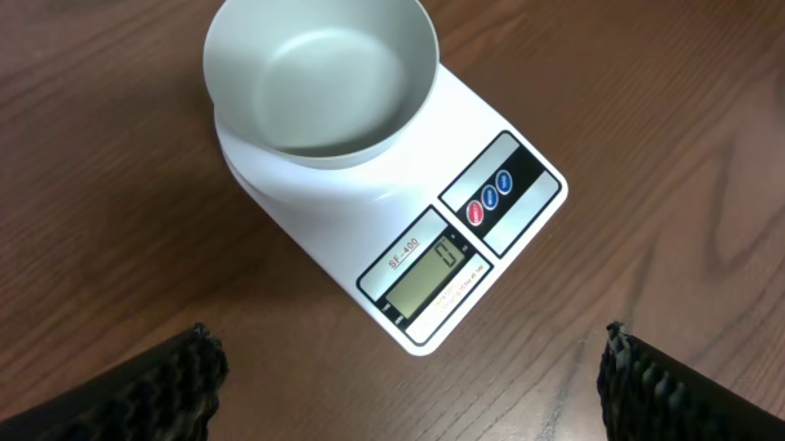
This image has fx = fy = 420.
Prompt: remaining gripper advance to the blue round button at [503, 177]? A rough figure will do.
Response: around 18 cm

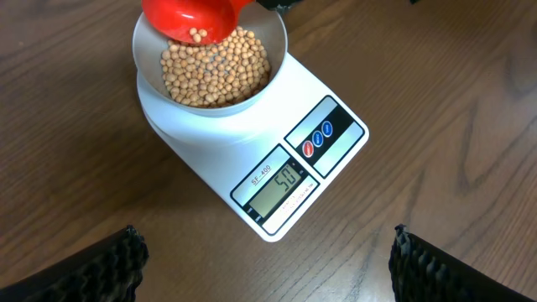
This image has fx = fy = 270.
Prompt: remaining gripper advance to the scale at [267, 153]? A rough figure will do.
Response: around 16 cm

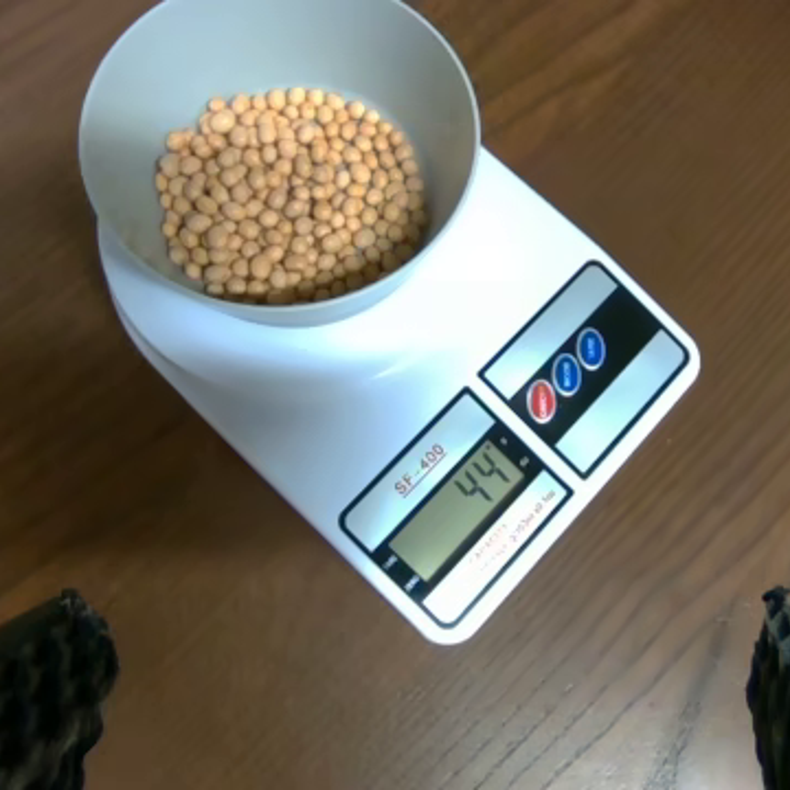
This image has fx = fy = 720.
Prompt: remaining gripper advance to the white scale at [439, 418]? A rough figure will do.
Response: around 16 cm

